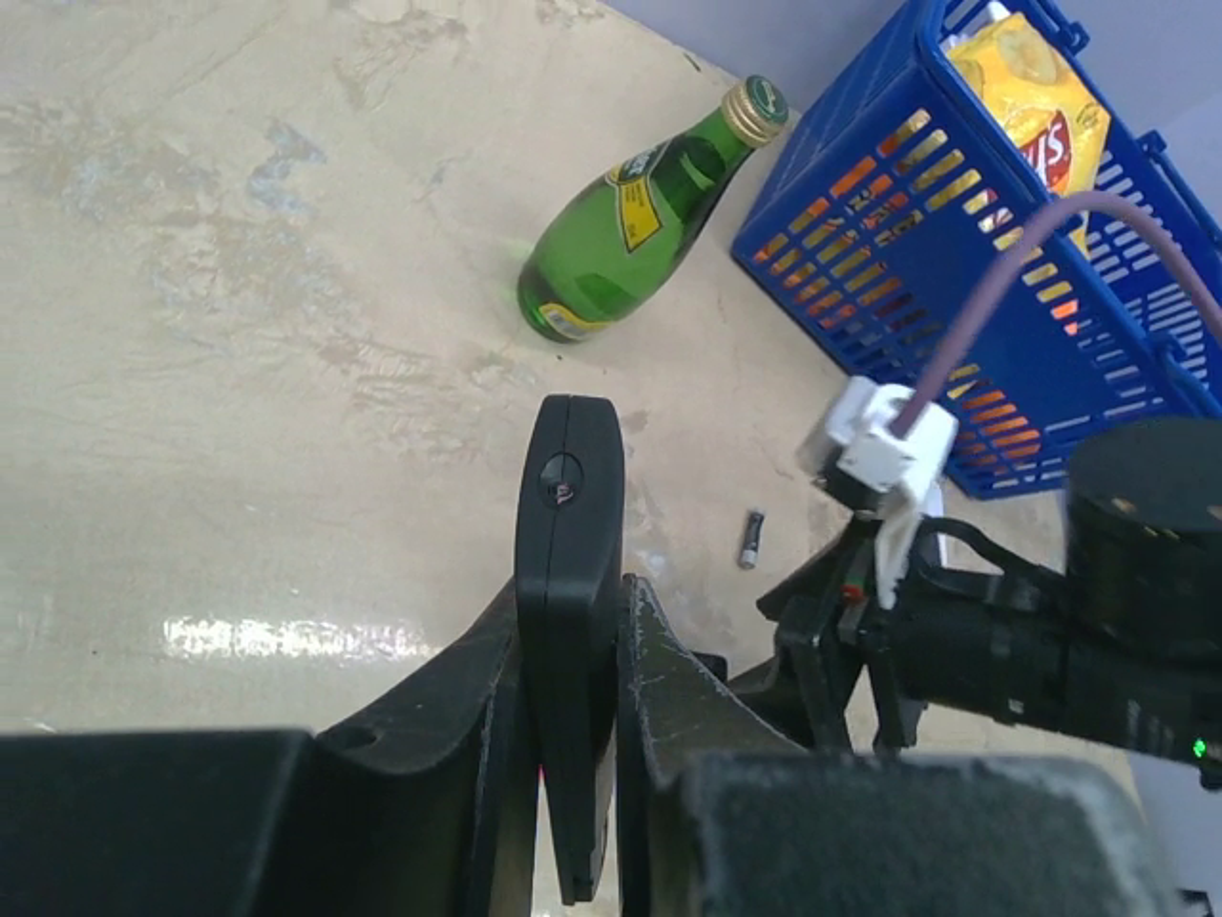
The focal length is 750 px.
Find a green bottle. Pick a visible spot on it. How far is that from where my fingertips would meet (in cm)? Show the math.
Where the fingertips would meet: at (581, 587), depth ≈ 14.8 cm
Green bottle: at (617, 243), depth ≈ 37.4 cm
Forward = object depth − fingertip depth = 37.4 − 14.8 = 22.6 cm
Right of the fingertips ≈ 0.5 cm
Down from the fingertips ≈ -13.5 cm
Straight-line distance = √(forward² + right² + down²) = √(22.6² + 0.5² + (-13.5)²) = 26.3 cm
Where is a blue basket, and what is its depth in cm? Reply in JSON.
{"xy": [871, 243], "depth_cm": 51.4}
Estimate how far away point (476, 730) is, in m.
0.074
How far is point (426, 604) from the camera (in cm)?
35.5
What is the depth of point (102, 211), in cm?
32.9
